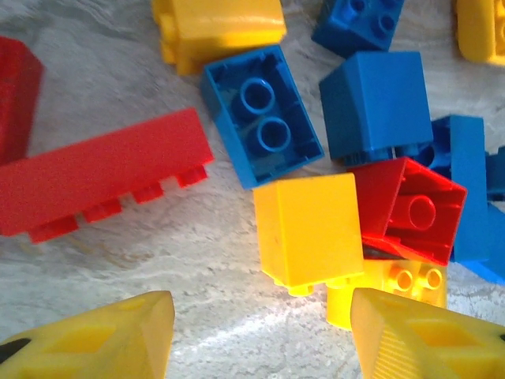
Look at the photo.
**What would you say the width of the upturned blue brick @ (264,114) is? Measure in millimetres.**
35

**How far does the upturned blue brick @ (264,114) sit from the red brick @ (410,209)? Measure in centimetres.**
6.9

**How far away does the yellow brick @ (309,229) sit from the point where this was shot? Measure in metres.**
0.110

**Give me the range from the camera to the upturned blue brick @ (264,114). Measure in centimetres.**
12.7

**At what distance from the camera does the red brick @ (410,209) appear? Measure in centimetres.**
12.1

